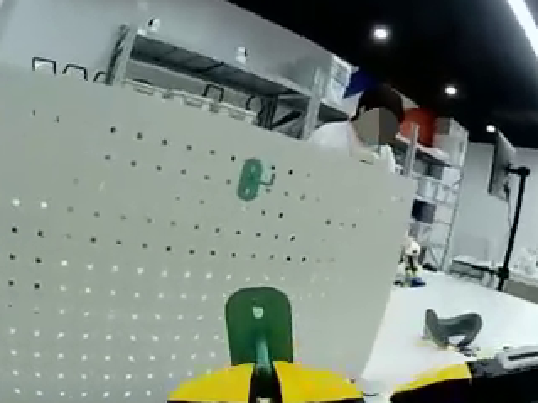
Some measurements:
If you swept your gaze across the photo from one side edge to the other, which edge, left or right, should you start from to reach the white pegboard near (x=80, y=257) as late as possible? right
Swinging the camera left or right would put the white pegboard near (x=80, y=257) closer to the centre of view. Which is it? left
